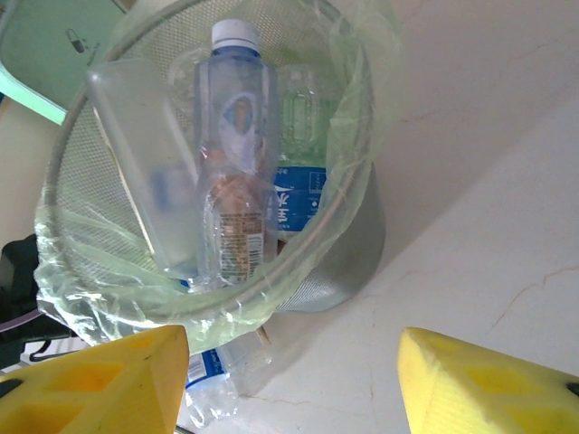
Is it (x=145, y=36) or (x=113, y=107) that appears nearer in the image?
(x=113, y=107)

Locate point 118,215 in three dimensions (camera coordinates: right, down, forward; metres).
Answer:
(-0.150, -0.001, 0.314)

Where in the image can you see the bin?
(348, 258)

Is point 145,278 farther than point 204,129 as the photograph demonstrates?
Yes

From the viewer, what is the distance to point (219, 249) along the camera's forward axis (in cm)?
23.0

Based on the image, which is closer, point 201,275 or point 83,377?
point 83,377

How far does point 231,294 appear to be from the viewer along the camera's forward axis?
19.5 cm

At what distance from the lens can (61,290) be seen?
0.773 ft

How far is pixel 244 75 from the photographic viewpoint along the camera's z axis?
23.0 centimetres

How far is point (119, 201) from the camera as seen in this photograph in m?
0.319

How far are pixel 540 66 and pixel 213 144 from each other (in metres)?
0.452

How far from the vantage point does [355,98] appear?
8.05 inches

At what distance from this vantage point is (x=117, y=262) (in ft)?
0.933

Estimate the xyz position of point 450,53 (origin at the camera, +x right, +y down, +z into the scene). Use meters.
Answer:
(0.230, -0.231, 0.499)

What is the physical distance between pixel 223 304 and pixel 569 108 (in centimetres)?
47.0

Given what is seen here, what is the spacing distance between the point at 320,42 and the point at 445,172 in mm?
269

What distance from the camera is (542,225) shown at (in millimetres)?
394

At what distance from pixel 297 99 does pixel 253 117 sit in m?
0.042
